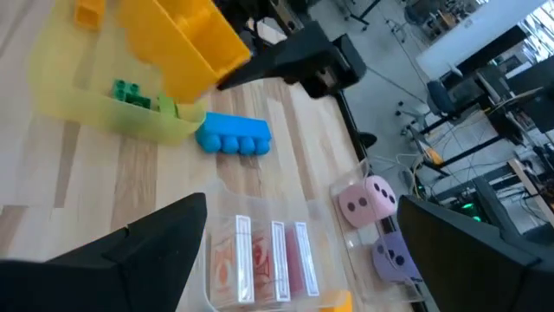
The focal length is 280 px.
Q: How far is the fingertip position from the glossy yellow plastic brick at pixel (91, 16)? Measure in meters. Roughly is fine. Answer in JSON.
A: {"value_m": 0.44}
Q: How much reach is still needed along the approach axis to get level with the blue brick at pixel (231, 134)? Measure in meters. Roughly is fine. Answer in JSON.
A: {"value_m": 0.33}
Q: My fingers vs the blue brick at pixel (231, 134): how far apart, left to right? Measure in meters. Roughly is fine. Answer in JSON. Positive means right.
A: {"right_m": -0.08}
